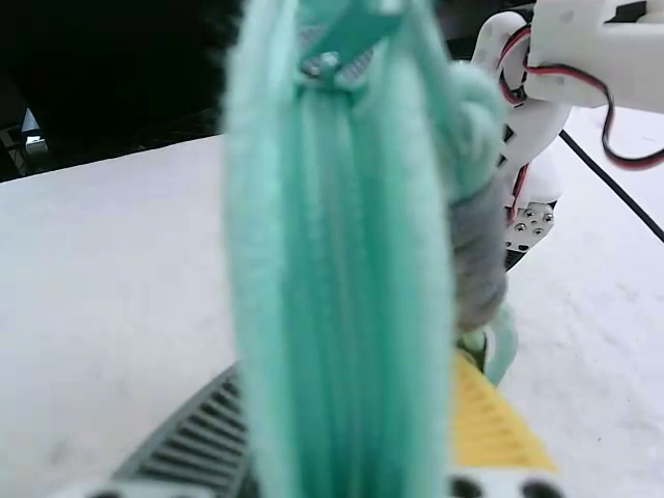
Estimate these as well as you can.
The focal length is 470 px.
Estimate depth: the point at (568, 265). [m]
Approx. 0.348 m

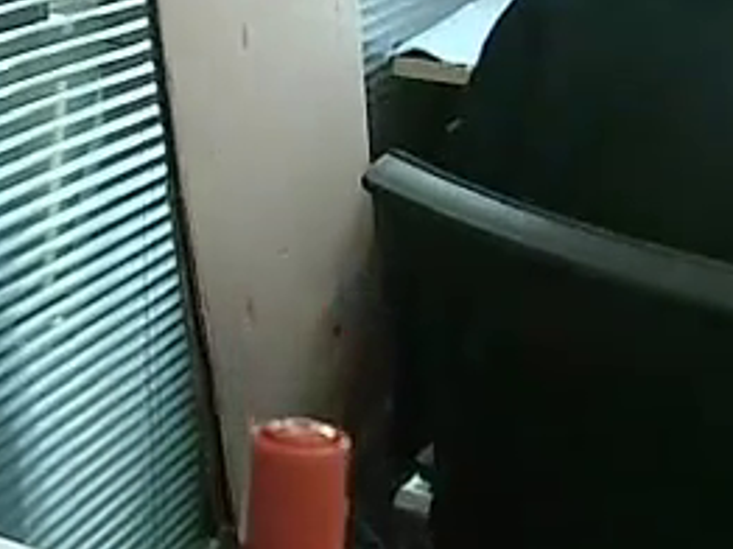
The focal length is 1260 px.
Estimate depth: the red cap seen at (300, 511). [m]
Approx. 0.124 m

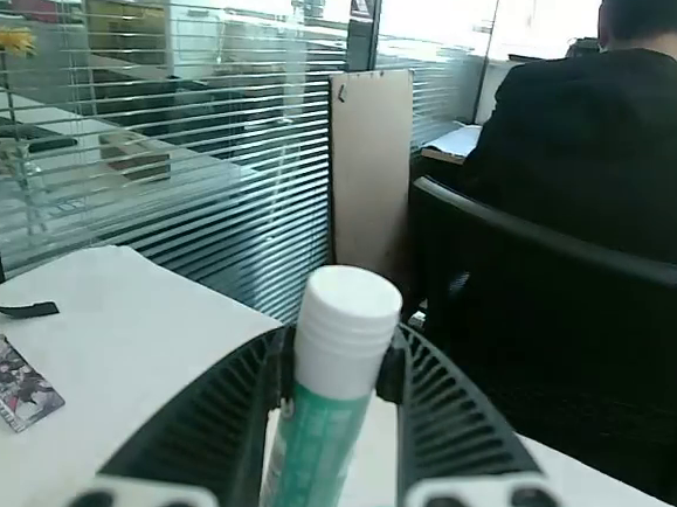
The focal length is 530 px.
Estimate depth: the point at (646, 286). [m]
Approx. 0.564 m

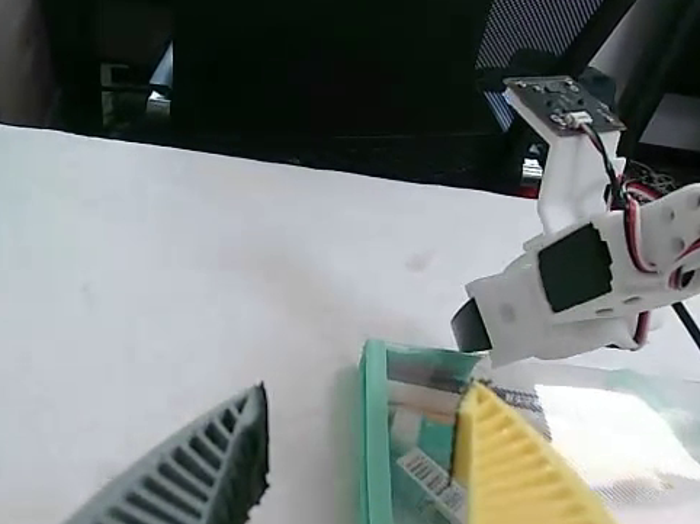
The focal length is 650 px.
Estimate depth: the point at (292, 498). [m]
Approx. 0.292 m

